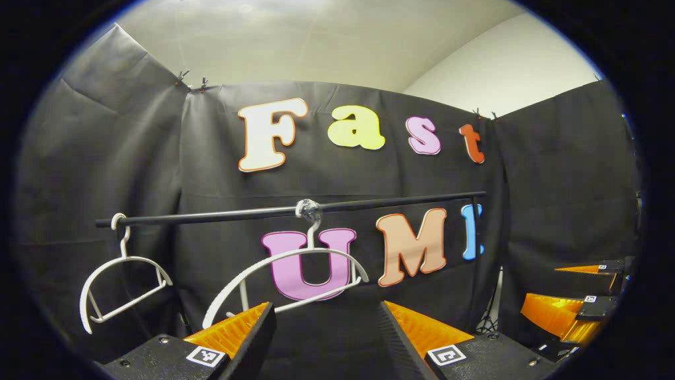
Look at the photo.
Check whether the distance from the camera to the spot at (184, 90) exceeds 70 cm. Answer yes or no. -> no
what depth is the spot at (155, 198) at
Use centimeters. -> That's 31 cm.
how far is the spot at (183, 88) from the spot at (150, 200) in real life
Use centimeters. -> About 35 cm apart.
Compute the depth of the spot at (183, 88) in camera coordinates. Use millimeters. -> Roughly 393 mm from the viewpoint.
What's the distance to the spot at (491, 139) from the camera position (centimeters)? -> The camera is 61 cm from the spot at (491, 139).
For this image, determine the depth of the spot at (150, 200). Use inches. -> I'd estimate 12 in.
